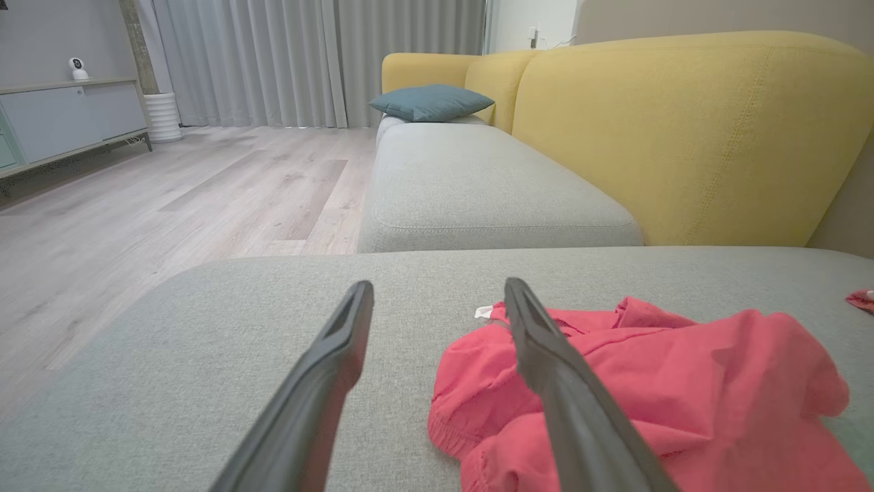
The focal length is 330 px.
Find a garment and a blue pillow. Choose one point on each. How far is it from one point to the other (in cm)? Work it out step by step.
Garment: at (683, 382), depth ≈ 15.1 cm
Blue pillow: at (431, 100), depth ≈ 159.5 cm
Offset in the image plane ≈ 84.0 cm
Depth offset = 159.5 − 15.1 = 144.4 cm
Distance = √(offset in the image plane² + depth offset²) = √(84.0² + 144.4²) = 167.1 cm
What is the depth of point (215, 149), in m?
2.455
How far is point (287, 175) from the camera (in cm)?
195.1
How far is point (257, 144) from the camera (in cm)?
267.7
